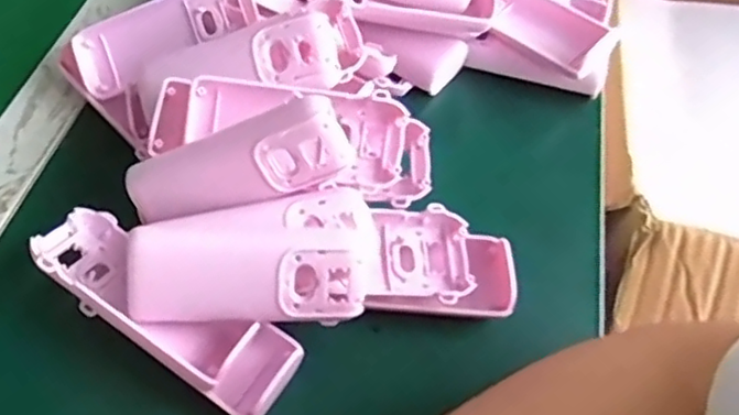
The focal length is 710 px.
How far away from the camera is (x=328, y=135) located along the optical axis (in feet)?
1.041

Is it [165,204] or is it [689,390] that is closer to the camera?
[689,390]

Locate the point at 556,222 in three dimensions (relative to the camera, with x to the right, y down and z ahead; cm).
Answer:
(9.9, 0.7, 41.9)

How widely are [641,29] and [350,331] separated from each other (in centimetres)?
56.0

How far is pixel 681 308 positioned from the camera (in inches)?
17.13

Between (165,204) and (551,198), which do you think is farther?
(551,198)

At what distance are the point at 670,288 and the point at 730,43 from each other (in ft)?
1.440

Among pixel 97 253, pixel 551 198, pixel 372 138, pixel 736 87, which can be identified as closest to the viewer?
pixel 97 253

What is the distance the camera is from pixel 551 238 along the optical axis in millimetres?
413

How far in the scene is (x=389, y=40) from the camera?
17.14 inches

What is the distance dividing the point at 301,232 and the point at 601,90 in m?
0.235

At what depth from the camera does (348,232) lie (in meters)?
0.325

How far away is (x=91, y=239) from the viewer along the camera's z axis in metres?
0.330

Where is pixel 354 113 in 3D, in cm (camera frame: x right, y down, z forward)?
(-0.9, -4.7, 35.7)

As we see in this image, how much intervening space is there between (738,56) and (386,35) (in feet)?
1.590

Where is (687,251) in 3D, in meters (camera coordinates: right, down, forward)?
(0.170, 0.023, 0.434)

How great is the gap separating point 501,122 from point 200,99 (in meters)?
0.200

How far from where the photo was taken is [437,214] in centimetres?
36.6

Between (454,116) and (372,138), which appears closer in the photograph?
(372,138)

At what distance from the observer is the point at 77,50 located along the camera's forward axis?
15.17 inches

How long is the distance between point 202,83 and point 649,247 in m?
0.267

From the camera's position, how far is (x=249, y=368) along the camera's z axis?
0.317m

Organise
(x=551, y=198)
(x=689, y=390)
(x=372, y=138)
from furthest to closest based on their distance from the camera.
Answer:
(x=551, y=198) → (x=372, y=138) → (x=689, y=390)
